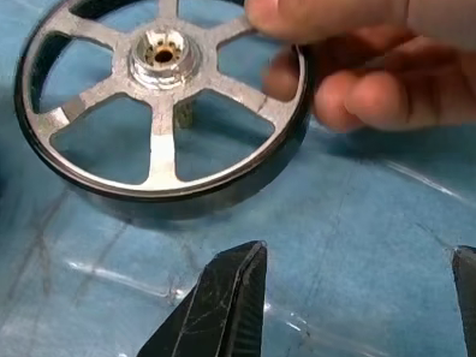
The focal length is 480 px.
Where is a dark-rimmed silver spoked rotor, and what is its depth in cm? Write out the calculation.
Location: (165, 60)
Opposite edges: (18, 68), (308, 97)
Apparent size = sqrt((308 - 18)^2 + (97 - 68)^2) = 291 px
Physical size ≈ 8.1 cm
Distance from the camera = focal length * physical size / apparent size = 480 * 8.1 / 291 = 13.4 cm
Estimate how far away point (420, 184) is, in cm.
16.1
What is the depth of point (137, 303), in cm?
13.5
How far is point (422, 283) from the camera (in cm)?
14.5
